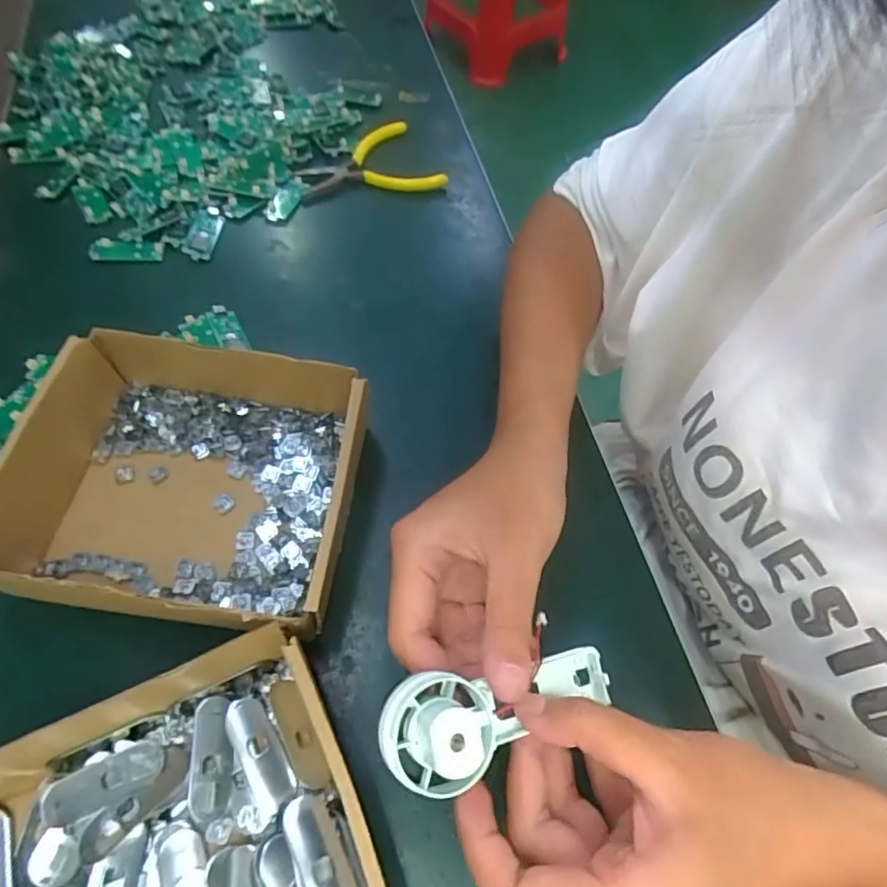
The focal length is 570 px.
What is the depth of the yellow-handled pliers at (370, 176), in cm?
48.6
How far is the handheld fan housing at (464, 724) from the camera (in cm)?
21.7
